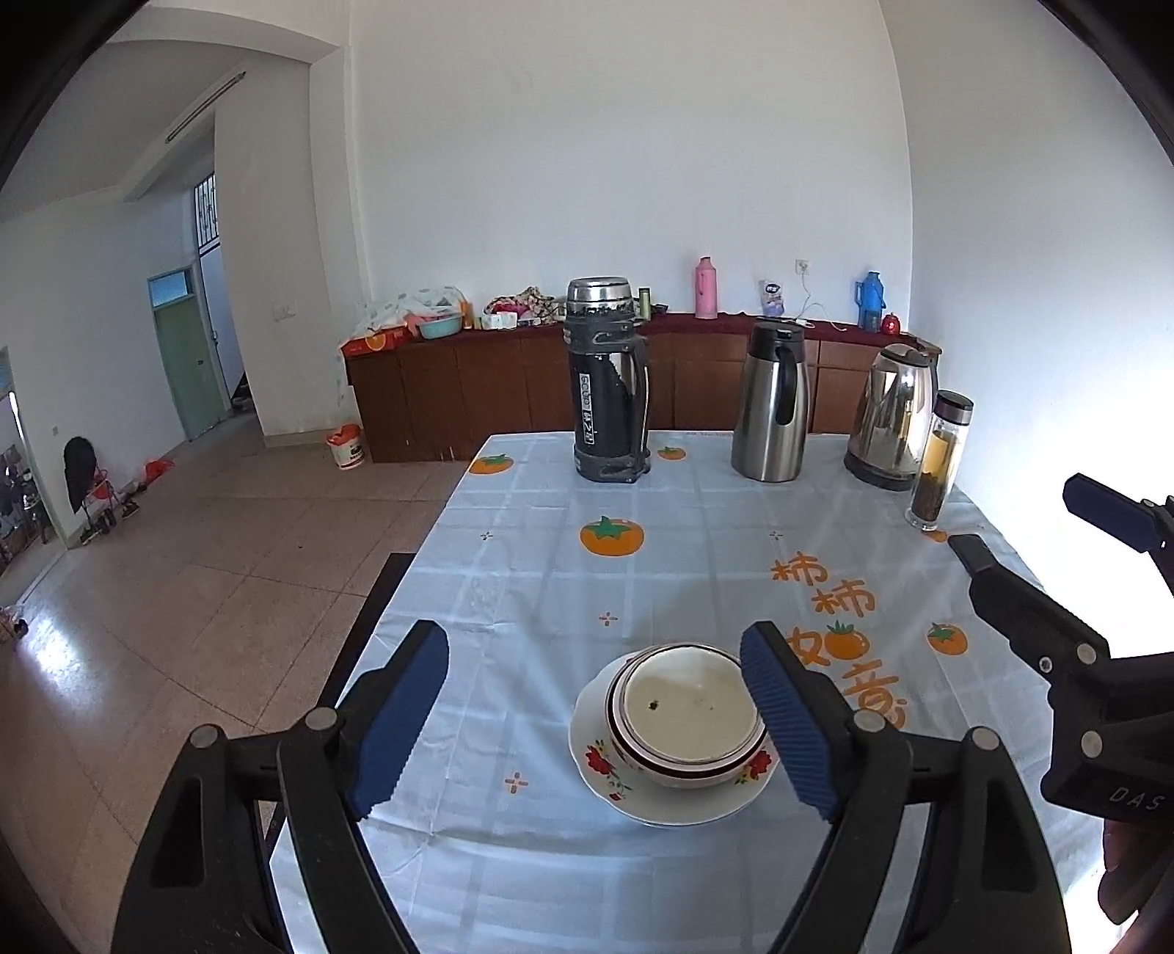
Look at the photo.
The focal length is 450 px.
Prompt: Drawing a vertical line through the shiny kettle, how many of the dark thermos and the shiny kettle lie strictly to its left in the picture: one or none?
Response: one

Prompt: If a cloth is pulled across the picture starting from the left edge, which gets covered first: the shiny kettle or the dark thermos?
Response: the dark thermos

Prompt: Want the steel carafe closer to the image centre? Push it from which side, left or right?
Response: right

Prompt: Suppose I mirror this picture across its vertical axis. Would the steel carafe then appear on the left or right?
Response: left

